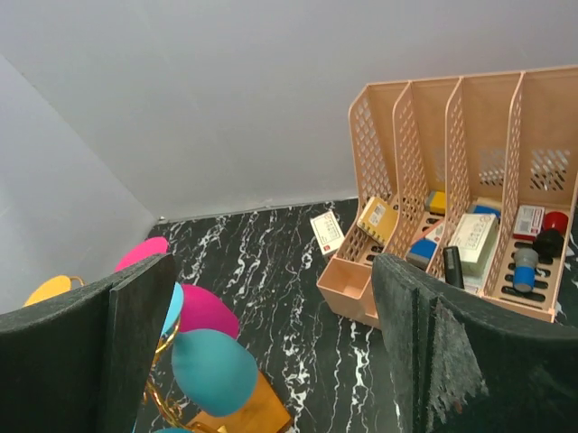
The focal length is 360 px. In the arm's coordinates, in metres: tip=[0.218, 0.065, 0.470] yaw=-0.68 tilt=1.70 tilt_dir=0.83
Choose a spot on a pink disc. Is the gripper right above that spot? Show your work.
Pink disc: pixel (155, 245)
Spot straight below the gripper: below the image
Offset right in the image ≈ -0.212 m
Offset up in the image ≈ 0.197 m
Image right, in the arm's axes = (cos(yaw), sin(yaw)) = (cos(-0.68), sin(-0.68)) = (0.778, -0.629)
Image up, in the arm's axes = (-sin(yaw), cos(yaw)) = (0.629, 0.778)
Move = offset right × image right + offset up × image up = -0.212 × (0.778, -0.629) + 0.197 × (0.629, 0.778) = (-0.041, 0.287) m
New position = tip + move = (0.218, 0.065) + (-0.041, 0.287) = (0.177, 0.352) m
Length of the move = √((-0.041)² + 0.287²) = 0.290 m
Lined up (within 0.02 m)? 0.290 ≥ 0.02, so no
